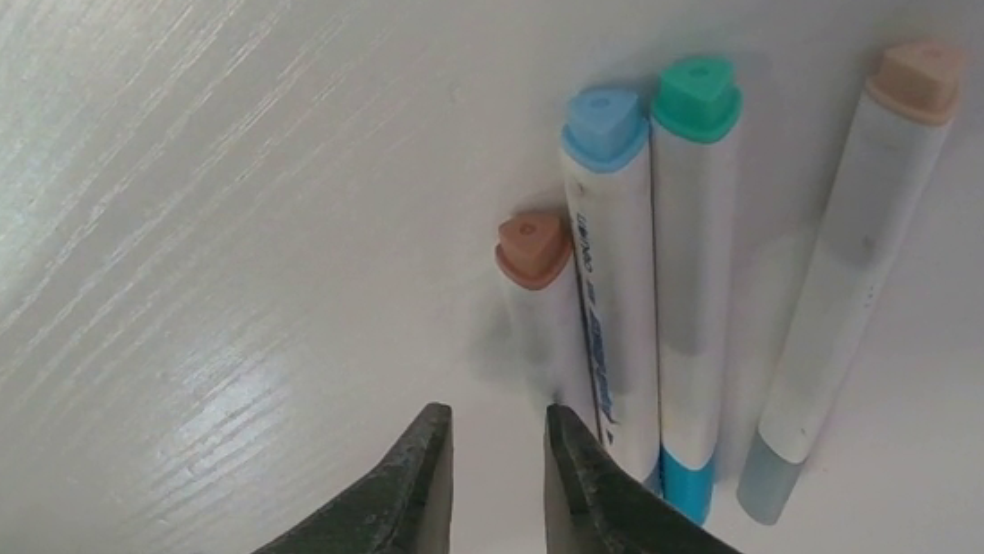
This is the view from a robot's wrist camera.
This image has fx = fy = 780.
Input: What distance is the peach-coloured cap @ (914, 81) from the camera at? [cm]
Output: 10.4 centimeters.
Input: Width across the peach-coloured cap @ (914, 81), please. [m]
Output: 0.010 meters.
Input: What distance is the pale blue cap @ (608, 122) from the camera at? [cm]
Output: 10.8 centimeters.
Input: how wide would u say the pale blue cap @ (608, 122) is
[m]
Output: 0.012 meters.
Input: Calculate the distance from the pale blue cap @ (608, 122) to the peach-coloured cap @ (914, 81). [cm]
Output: 4.2 centimeters.
